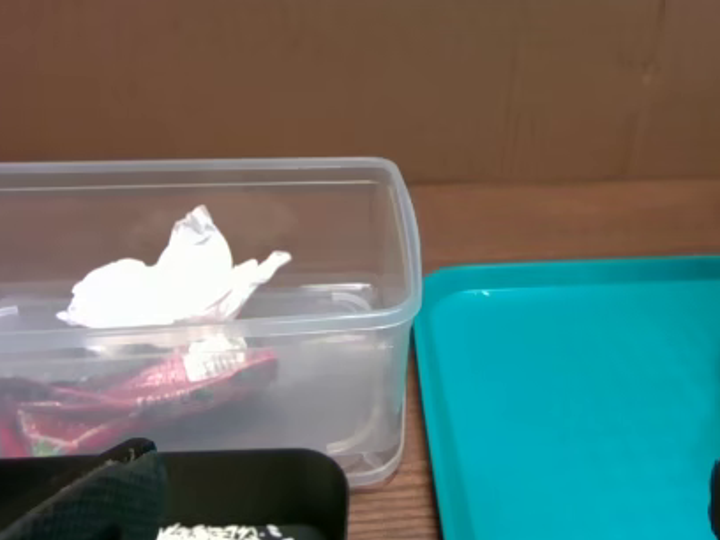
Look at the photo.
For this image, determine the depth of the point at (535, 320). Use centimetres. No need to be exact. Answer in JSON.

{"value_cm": 40}

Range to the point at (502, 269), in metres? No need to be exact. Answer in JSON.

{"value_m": 0.44}

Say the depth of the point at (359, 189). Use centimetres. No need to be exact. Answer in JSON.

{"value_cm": 39}

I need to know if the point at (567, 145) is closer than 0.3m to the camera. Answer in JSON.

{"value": false}

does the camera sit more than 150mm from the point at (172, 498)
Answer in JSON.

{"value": true}

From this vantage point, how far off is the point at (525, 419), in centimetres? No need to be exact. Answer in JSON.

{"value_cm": 32}

